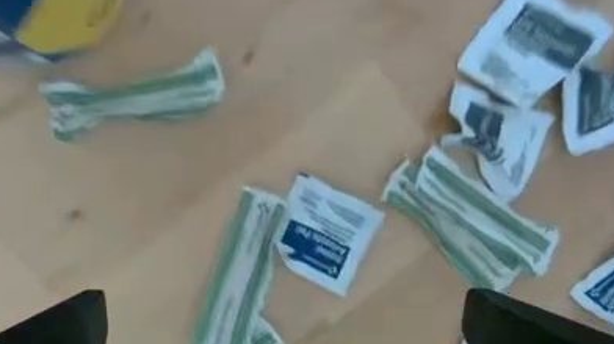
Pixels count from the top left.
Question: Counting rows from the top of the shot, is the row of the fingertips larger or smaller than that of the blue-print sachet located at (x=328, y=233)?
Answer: The row number is larger for the fingertips.

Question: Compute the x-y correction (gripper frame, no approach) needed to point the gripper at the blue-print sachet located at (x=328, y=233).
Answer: Go 0.035 metres right and 0.038 metres down.

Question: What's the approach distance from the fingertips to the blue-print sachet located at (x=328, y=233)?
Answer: About 0.137 metres, forward only.

